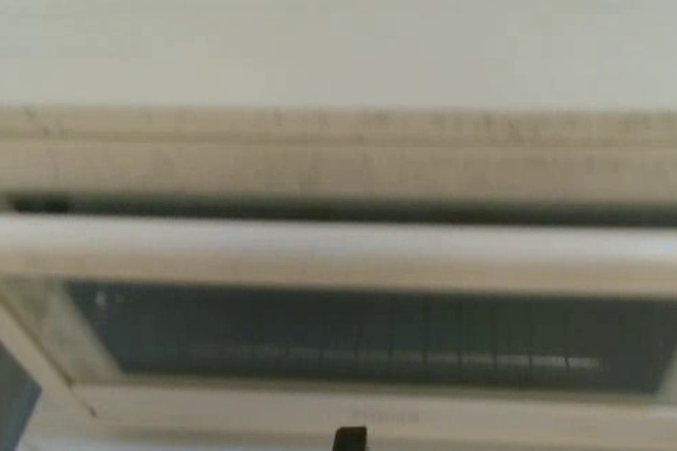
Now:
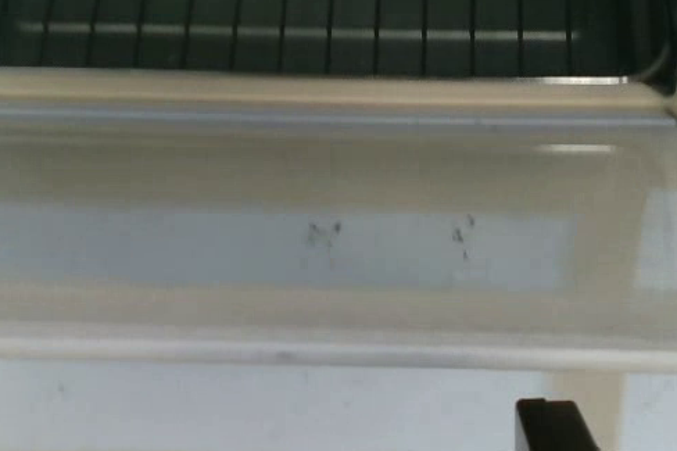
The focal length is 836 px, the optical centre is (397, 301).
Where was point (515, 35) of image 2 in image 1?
[565, 361]
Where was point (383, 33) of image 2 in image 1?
[464, 358]
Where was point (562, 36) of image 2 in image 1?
[601, 364]
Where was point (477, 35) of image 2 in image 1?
[536, 361]
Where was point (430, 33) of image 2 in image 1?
[500, 359]
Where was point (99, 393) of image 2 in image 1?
out of view
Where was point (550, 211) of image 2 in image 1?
out of view
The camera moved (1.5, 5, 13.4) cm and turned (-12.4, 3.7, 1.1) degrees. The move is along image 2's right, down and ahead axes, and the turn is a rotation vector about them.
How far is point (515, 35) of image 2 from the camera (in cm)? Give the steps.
In image 1: (565, 361)
Lens distortion: small
Without the rotation = (565, 361) rotated by (12.4, -3.7, -1.1) degrees = (510, 177)
Disparity in y = 177 − 35 = 142 px
Pixels from centre = 177 − 301 = -124 px
Depth = (focal length × move down − pixels from centre × move ahead) / disparity = (836 × 5 − (-124) × 13.4) / 142 = (4180 − (-1661.6)) / 142 = 5841.6 / 142 = 41.1 cm
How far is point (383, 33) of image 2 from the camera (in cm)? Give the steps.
In image 1: (464, 358)
Lens distortion: small
Without the rotation = (464, 358) rotated by (12.4, -3.7, -1.1) degrees = (409, 175)
Disparity in y = 175 − 33 = 142 px
Pixels from centre = 175 − 301 = -126 px
Depth = (focal length × move down − pixels from centre × move ahead) / disparity = (836 × 5 − (-126) × 13.4) / 142 = (4180 − (-1688.4)) / 142 = 5868.4 / 142 = 41.3 cm
